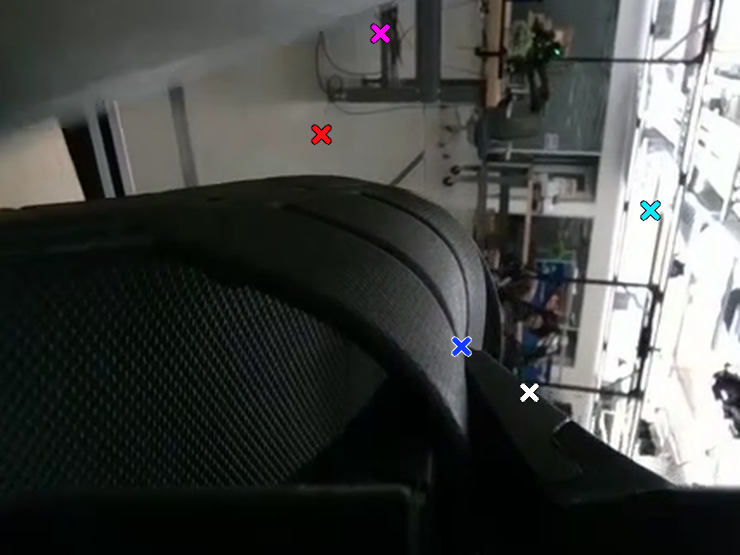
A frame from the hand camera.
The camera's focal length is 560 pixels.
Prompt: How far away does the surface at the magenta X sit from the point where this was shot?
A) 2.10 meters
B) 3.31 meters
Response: B)

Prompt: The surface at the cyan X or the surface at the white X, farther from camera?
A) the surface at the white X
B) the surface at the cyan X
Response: B)

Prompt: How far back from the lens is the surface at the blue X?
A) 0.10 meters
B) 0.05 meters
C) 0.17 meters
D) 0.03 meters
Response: A)

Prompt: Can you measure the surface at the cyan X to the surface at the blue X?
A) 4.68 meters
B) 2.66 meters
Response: A)

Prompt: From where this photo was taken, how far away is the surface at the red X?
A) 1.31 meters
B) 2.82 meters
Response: B)

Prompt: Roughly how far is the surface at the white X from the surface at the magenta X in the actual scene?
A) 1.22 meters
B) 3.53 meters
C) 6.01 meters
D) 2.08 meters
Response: B)

